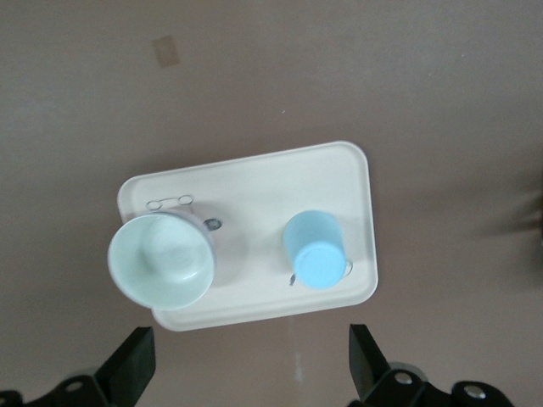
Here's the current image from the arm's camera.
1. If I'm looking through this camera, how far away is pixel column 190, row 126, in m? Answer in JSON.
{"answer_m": 0.383}
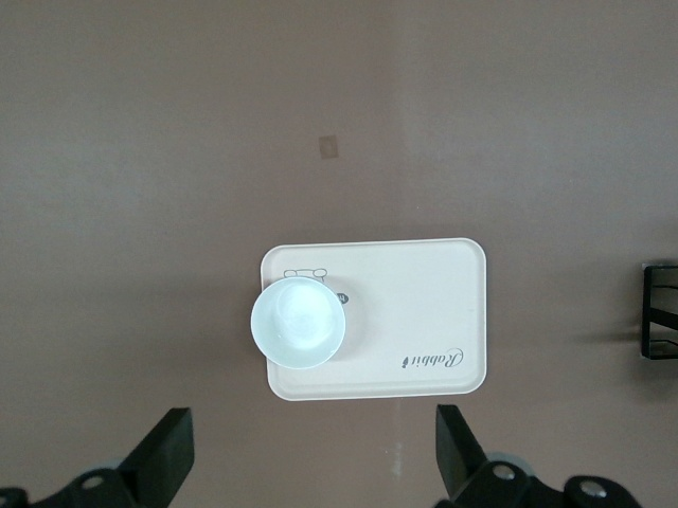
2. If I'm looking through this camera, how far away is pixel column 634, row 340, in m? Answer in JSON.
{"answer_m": 0.573}
